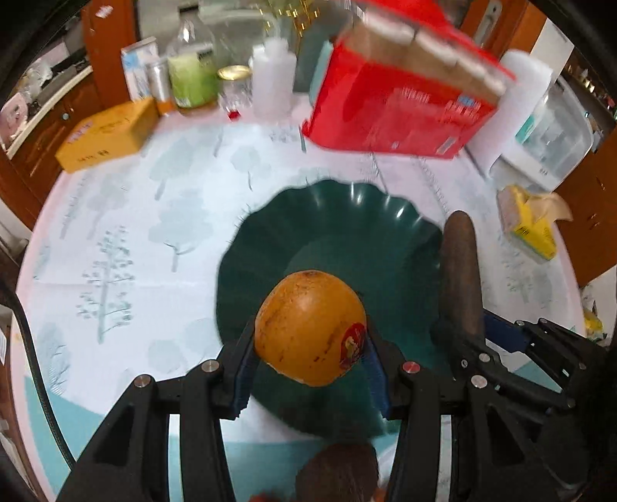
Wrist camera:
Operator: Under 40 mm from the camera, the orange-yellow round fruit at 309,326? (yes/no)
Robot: No
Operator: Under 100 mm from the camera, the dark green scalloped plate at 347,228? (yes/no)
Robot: No
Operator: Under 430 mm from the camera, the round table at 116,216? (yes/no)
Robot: Yes
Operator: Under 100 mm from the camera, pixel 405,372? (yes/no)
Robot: Yes
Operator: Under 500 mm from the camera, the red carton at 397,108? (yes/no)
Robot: Yes
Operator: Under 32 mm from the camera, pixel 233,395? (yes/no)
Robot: No
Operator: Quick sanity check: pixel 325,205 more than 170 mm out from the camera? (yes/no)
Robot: Yes
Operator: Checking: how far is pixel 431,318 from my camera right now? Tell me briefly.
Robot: 201 mm.
